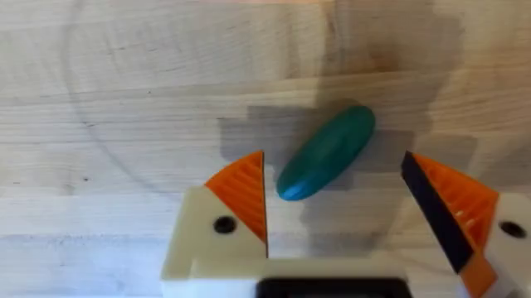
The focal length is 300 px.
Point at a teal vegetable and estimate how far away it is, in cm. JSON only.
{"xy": [325, 156], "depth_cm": 19.9}
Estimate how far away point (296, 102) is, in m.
0.21
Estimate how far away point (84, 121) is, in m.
0.24
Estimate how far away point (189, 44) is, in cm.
20.2
